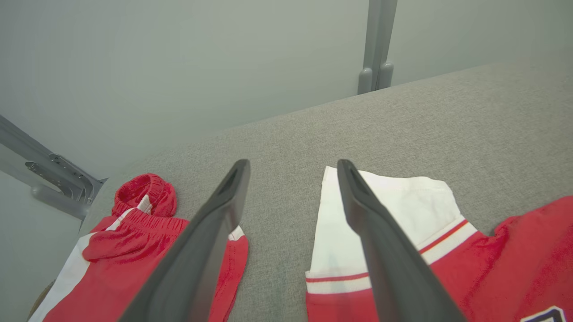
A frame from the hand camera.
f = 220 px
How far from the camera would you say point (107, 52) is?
Its depth is about 0.471 meters.

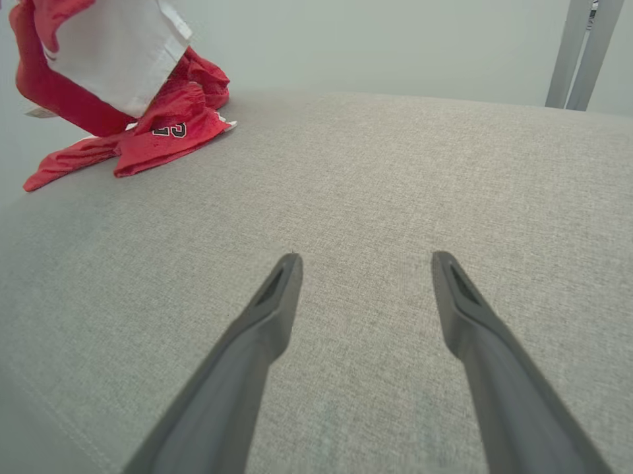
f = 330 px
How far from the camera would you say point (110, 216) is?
Its depth is about 0.335 meters.

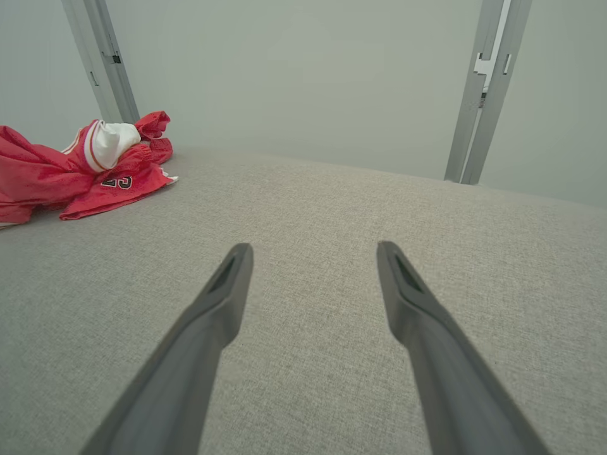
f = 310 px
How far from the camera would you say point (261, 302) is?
Its depth is about 0.254 meters.

